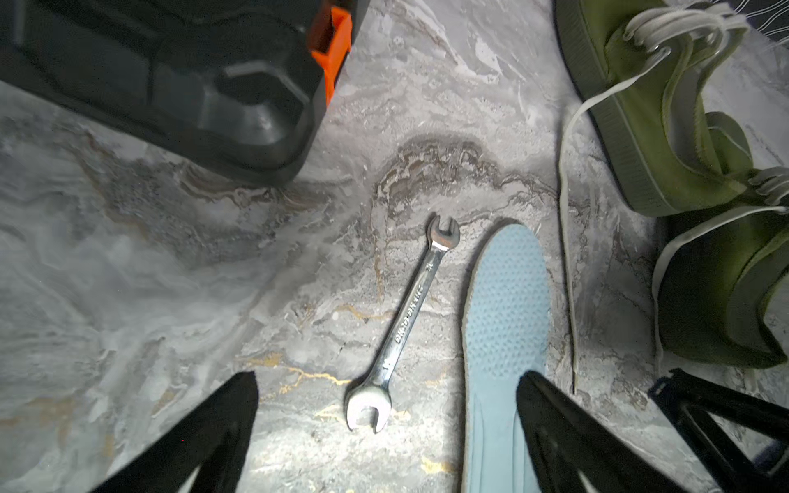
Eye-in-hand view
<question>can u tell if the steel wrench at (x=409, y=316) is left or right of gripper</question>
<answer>Right.</answer>
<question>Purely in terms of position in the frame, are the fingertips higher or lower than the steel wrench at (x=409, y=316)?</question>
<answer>Lower.</answer>
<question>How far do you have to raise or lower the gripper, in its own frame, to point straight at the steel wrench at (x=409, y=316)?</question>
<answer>4.9cm down.</answer>
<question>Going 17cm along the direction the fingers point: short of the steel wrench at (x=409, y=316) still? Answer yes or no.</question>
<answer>No.</answer>
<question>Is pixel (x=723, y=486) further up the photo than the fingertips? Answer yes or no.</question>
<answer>No.</answer>
